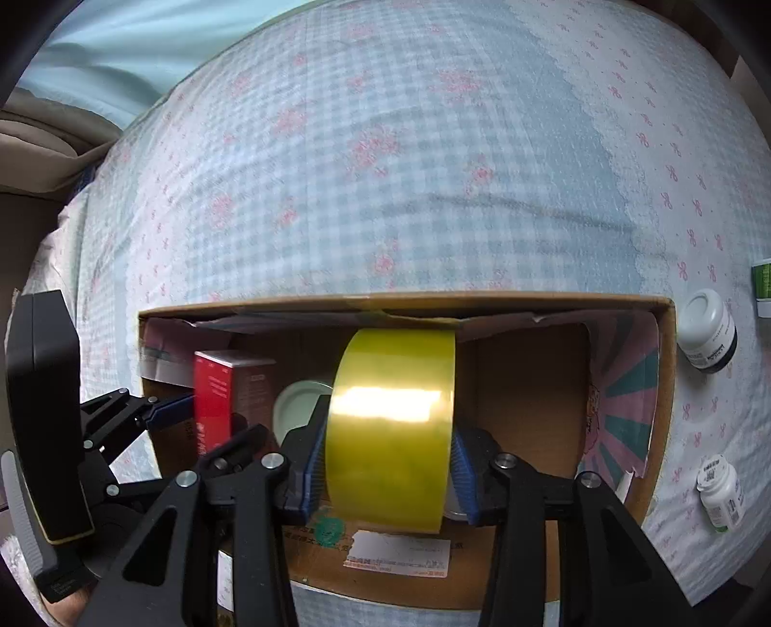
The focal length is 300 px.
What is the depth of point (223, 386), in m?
0.159
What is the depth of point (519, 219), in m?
0.184
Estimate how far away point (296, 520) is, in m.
0.063
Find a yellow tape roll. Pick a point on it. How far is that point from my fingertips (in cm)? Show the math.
Where the fingertips would meet: at (388, 411), depth ≈ 12.9 cm
Yellow tape roll: at (389, 427), depth ≈ 8.8 cm
Ahead = object depth − fingertip depth = 8.8 − 12.9 = -4.1 cm
Right of the fingertips ≈ 0.0 cm
Down from the fingertips ≈ -0.6 cm
Distance = √(ahead² + right² + down²) = √((-4.1)² + 0.0² + (-0.6)²) = 4.1 cm
